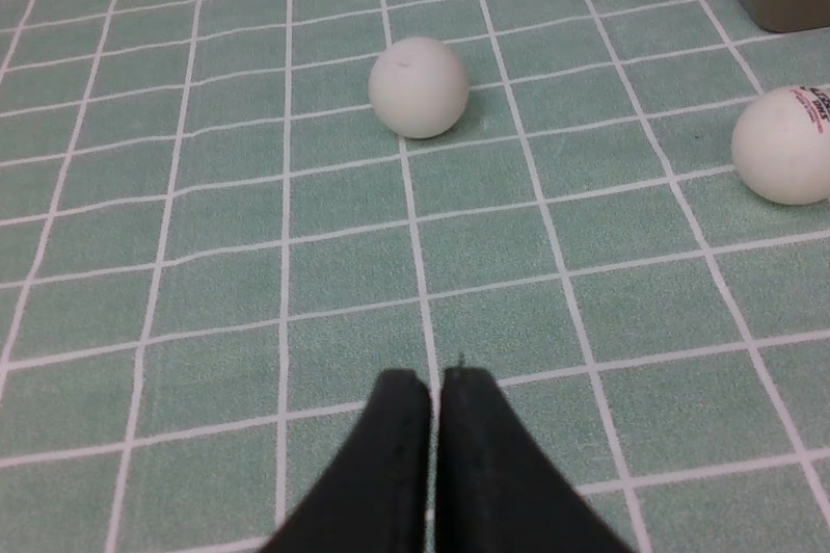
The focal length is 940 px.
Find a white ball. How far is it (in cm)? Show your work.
Position in the image: (798, 128)
Edge pixels: (796, 86), (796, 204)
Apparent size = 204 - 86 = 118 px
True size ≈ 3.9 cm
Depth = focal length · true size / apparent size = 940 · 3.9 / 118 = 31.1 cm
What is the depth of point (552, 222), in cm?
33.4
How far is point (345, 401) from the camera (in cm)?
29.0
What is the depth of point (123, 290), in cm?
34.0
